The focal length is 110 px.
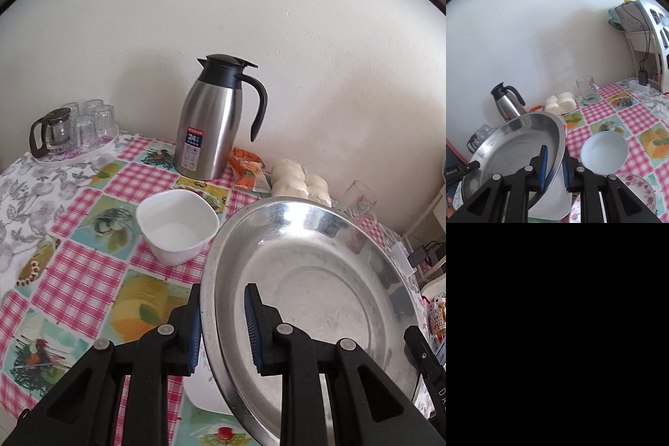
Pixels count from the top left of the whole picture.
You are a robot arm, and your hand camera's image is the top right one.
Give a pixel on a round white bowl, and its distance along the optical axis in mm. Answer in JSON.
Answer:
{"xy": [604, 153], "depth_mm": 229}

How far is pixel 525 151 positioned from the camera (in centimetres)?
17.8

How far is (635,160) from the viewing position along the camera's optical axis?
18.6cm

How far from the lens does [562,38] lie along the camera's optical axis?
464mm

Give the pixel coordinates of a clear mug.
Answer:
[587,92]

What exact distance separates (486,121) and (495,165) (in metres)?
0.69

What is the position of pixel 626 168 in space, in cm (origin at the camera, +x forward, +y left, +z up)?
(18.5, -16.8, -13.2)

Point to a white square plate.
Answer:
(551, 202)

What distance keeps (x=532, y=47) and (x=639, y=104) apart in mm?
575

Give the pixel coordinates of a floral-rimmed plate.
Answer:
(637, 188)

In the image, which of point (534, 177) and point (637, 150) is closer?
point (534, 177)

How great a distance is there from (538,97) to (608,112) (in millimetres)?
410

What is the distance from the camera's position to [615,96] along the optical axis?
434 millimetres

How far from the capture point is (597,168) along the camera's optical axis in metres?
0.20

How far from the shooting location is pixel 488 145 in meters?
0.20

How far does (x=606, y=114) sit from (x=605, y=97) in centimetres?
13.3

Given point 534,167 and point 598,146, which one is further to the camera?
point 598,146

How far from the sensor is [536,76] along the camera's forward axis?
1.854 ft

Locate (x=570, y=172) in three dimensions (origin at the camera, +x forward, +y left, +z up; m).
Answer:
(0.071, -0.011, -0.047)

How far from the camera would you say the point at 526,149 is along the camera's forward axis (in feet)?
0.59
